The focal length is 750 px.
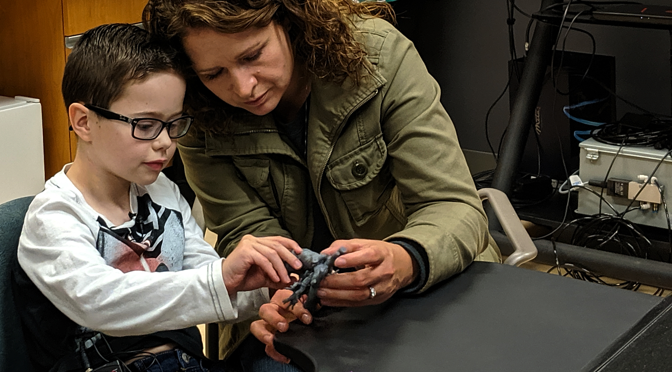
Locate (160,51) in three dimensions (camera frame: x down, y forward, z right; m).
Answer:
(-0.19, 1.08, -0.25)

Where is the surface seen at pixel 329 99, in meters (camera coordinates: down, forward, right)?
(-0.14, 1.21, -0.01)

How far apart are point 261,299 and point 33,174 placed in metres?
1.37

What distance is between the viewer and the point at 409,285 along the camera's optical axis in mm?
999

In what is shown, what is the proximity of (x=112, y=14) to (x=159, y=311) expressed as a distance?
1.52 meters

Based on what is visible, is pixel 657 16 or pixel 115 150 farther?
pixel 657 16

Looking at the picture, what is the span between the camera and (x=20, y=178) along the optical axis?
2166 mm

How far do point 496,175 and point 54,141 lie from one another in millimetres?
1387

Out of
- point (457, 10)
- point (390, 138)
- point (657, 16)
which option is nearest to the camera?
point (390, 138)

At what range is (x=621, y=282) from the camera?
2438mm

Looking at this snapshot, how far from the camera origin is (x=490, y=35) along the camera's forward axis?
300 cm

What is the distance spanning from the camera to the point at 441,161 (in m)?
1.18

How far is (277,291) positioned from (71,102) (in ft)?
1.31

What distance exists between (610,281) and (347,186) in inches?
60.0

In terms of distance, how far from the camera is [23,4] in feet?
7.13

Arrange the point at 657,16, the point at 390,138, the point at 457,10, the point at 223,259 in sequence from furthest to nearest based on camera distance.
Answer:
the point at 457,10, the point at 657,16, the point at 390,138, the point at 223,259

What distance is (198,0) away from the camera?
108 centimetres

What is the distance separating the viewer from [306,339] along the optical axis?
2.94 ft

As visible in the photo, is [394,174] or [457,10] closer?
[394,174]

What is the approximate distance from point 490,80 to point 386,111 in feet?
6.37

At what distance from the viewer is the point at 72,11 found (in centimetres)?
213

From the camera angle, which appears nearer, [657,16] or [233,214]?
[233,214]

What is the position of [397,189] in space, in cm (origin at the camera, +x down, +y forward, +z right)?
(1, 136, 11)
